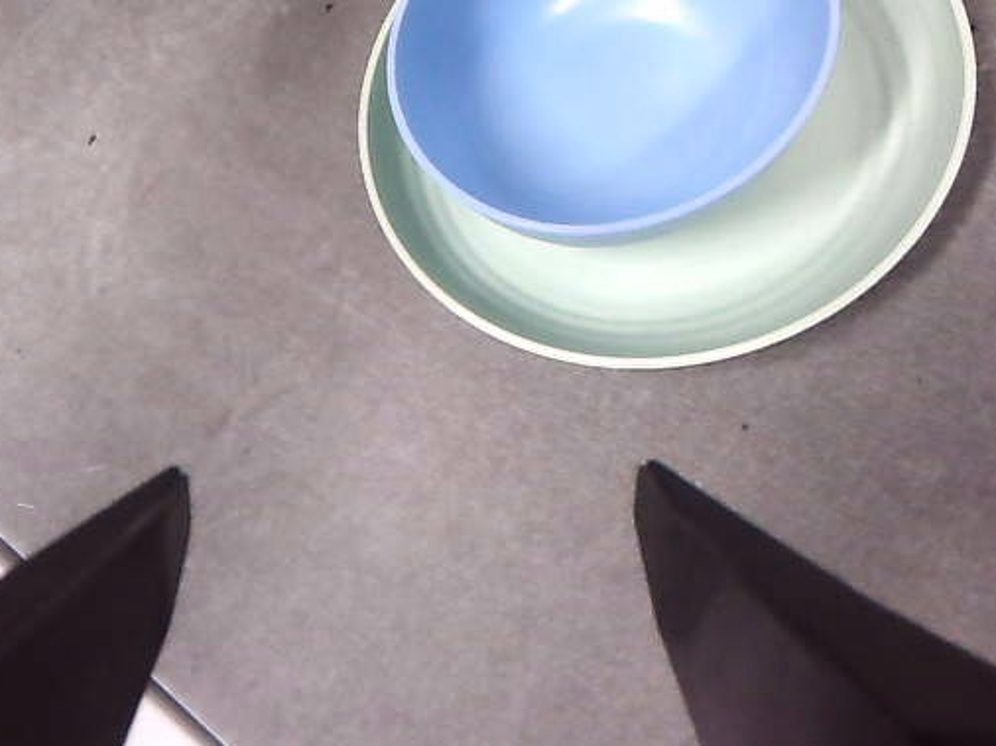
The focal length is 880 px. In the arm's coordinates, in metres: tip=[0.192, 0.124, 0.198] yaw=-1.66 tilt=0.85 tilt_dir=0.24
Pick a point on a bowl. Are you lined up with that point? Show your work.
Bowl: pixel (617, 32)
Going straight down, the gripper lands at: (603, 595)
Gap right in the image ≈ 0.023 m
Gap up in the image ≈ 0.202 m
Image right, in the arm's axes = (cos(yaw), sin(yaw)) = (cos(-1.66), sin(-1.66)) = (-0.089, -0.996)
Image up, in the arm's axes = (-sin(yaw), cos(yaw)) = (0.996, -0.089)
Move = gap right · image right + gap up · image up = 0.023 · (-0.089, -0.996) + 0.202 · (0.996, -0.089) = (0.199, -0.041) m
Goal = tip + move = (0.192, 0.124) + (0.199, -0.041) = (0.391, 0.083) m
Distance to move = √(0.199² + (-0.041)²) = 0.203 m
Lined up (within 0.02 m)? 0.203 ≥ 0.02, so no
